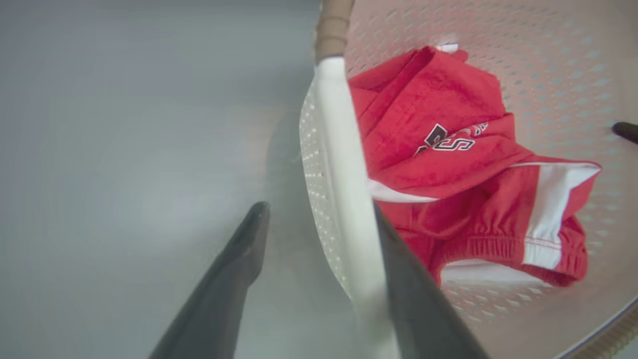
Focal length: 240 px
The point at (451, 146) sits 17.4 cm from the camera.
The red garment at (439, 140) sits 18.7 cm from the camera.
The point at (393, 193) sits 17.8 cm from the camera.
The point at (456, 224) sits 18.0 cm from the camera.
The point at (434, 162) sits 17.5 cm from the camera.
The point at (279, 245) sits 22.6 cm from the camera.
